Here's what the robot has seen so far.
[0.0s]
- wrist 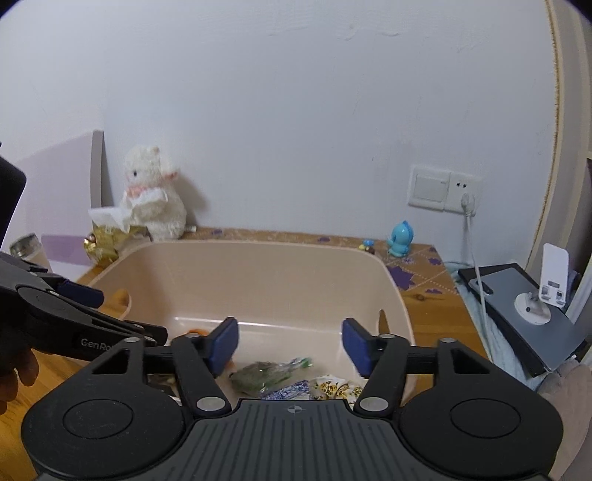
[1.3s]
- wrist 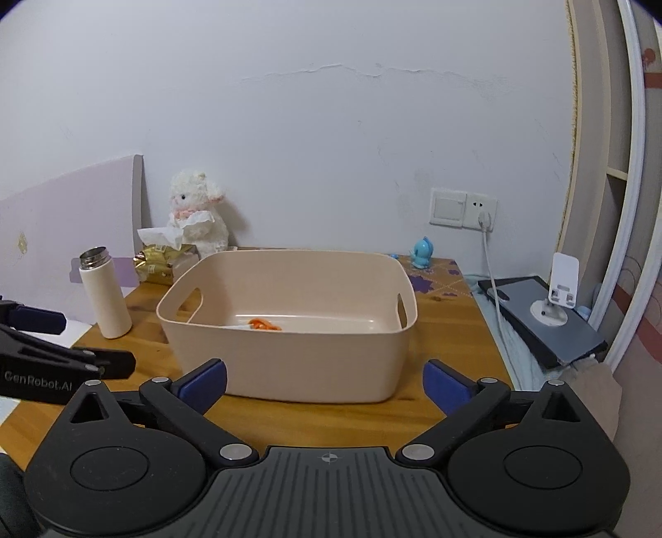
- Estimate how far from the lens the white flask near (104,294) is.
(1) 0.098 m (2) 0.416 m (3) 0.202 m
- 2
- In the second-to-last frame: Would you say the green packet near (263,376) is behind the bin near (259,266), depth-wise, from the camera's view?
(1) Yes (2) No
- 2
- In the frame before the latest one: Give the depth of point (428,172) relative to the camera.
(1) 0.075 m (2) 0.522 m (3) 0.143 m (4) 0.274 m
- 2
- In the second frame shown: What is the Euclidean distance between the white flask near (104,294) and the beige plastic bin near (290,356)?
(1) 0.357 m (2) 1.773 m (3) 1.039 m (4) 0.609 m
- 1
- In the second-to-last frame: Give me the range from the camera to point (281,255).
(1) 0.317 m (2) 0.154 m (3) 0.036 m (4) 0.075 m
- 1
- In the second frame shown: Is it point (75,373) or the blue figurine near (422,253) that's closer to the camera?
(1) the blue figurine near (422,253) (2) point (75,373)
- 2
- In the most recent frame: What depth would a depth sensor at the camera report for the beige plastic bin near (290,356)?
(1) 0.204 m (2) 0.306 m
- 2
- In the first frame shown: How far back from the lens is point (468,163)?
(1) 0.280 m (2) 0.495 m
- 2
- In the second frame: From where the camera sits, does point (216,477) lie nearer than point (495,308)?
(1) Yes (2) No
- 1
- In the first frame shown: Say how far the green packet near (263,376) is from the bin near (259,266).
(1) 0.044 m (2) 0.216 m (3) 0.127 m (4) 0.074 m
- 3
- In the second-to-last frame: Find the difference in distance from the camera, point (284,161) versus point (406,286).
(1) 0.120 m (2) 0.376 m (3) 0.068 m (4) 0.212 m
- 1
